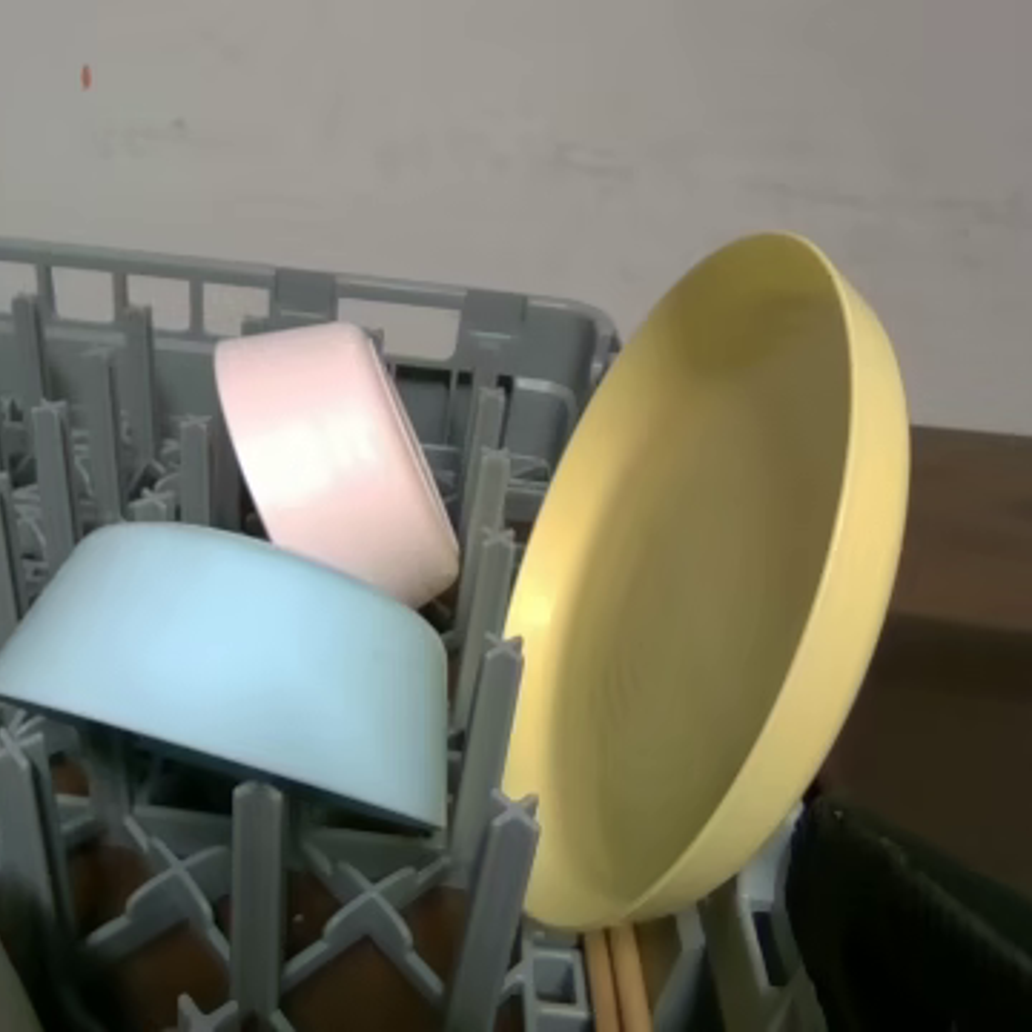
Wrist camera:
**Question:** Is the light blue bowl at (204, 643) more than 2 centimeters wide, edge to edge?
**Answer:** yes

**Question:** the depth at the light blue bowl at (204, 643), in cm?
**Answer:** 18.9 centimeters

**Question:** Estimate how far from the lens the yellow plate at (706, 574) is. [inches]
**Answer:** 10.0 inches

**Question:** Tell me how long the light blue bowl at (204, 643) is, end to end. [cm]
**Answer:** 9.7 centimeters

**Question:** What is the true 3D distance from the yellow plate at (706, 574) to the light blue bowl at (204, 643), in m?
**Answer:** 0.142 meters

